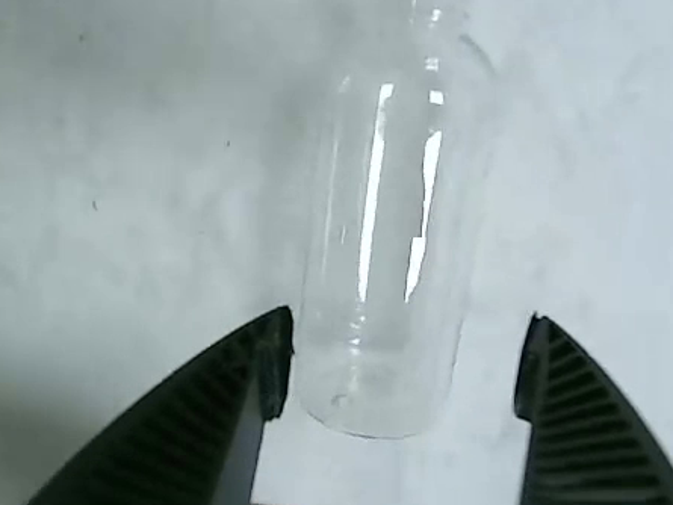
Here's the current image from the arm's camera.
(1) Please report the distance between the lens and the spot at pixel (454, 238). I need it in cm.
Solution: 19 centimeters
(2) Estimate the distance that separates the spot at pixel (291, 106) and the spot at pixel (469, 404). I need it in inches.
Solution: 4 inches
